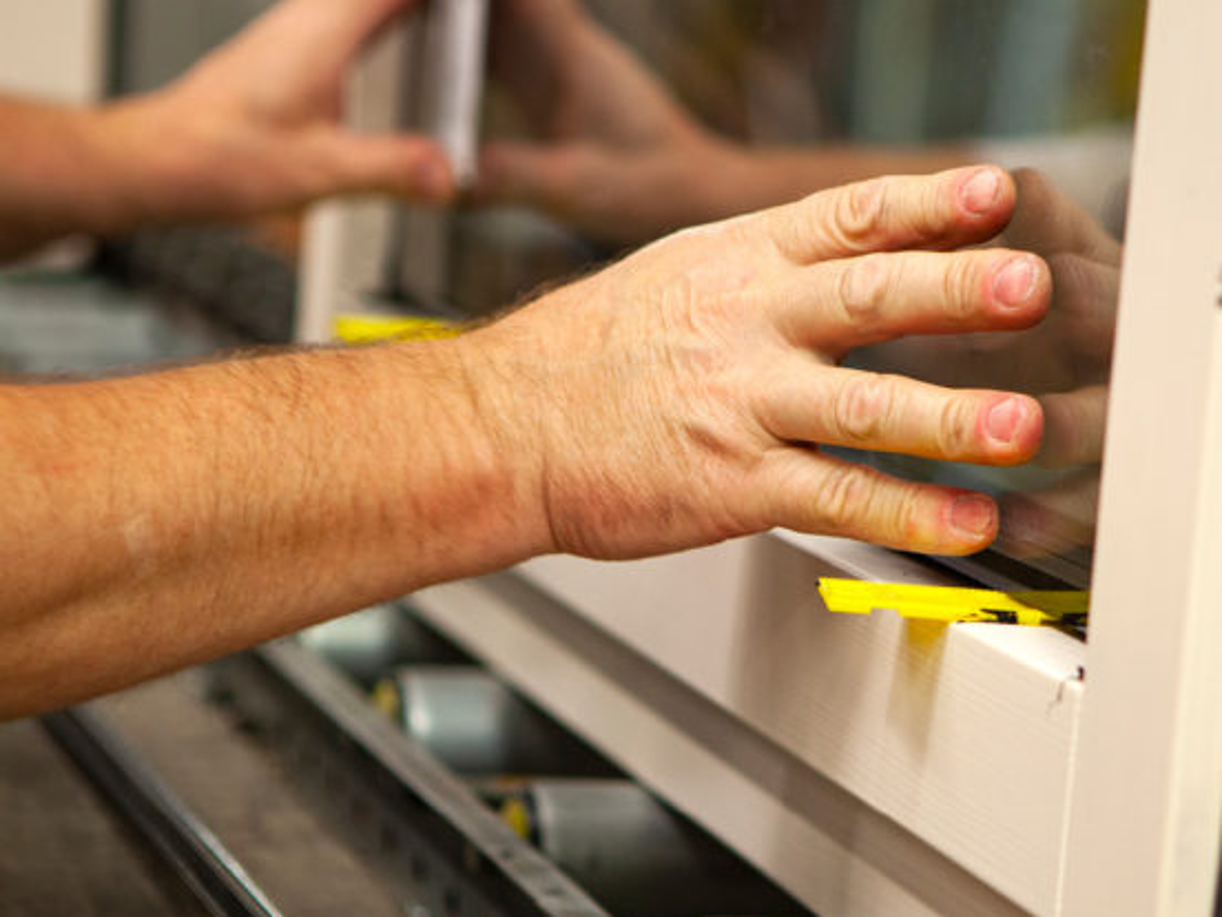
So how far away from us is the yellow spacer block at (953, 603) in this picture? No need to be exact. It's about 106 centimetres away.
